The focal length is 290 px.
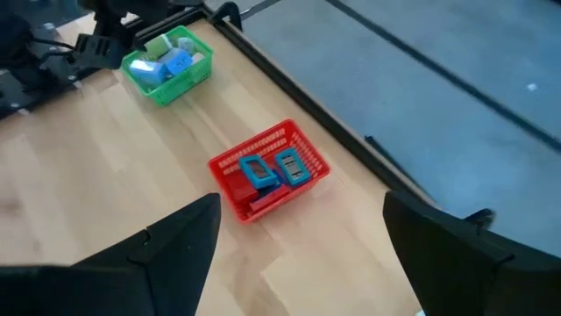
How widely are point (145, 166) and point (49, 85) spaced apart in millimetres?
274

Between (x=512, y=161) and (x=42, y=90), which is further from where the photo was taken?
(x=512, y=161)

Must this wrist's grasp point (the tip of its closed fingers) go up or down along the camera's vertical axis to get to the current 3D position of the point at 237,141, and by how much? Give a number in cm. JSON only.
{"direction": "up", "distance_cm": 4.5}

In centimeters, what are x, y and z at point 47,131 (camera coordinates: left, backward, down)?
(43.5, -52.8, -4.7)

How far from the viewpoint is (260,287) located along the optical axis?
398 millimetres

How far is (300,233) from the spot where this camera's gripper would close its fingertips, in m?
0.34

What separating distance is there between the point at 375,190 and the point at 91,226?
1.492 ft

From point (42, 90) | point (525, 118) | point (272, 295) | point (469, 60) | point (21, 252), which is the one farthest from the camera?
point (469, 60)

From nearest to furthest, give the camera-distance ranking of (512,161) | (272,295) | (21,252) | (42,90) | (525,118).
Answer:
(272,295) → (21,252) → (42,90) → (512,161) → (525,118)

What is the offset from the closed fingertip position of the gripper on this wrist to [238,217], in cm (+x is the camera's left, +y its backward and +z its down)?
(6.5, -27.6, 6.4)

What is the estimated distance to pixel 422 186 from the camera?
1.35 m

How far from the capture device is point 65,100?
56.1 centimetres

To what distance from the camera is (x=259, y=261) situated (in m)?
0.41

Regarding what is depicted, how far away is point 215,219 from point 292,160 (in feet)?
1.24

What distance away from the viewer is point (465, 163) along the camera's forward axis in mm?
1398

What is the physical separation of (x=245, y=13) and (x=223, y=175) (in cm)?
181.9

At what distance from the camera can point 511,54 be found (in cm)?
173.8

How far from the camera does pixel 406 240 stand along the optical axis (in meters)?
0.09

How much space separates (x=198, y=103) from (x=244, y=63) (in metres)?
0.13

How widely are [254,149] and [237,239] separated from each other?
0.14m

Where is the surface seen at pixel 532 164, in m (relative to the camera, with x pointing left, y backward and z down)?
(-1.251, -1.389, 0.041)

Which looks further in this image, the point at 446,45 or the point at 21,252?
the point at 446,45

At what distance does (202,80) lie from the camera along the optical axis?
1.894ft

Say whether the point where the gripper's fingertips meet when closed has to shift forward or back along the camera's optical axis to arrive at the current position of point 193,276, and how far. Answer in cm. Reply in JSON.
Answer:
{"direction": "back", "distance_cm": 2.8}

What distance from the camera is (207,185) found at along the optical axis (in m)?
0.47

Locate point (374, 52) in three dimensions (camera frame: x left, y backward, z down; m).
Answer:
(-0.596, -1.767, -0.650)

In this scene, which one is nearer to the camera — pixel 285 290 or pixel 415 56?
pixel 285 290
